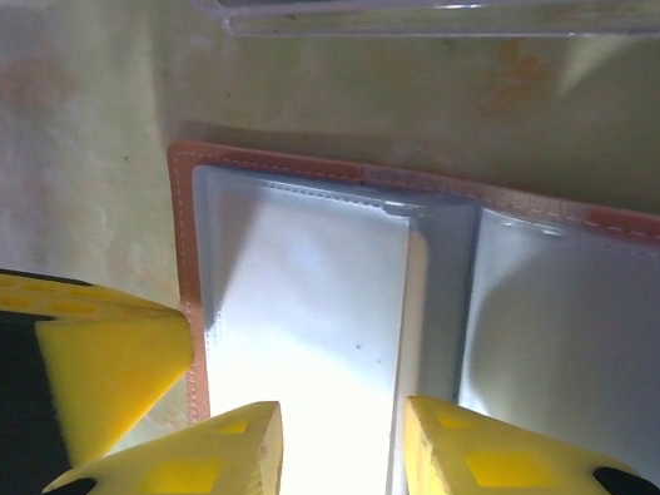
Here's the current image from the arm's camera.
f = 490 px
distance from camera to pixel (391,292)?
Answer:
0.091 m
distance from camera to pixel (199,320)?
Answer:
0.138 m
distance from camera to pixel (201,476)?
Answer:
0.071 m
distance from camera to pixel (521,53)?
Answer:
0.079 m
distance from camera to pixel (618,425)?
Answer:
0.084 m
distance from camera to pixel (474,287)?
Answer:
0.093 m
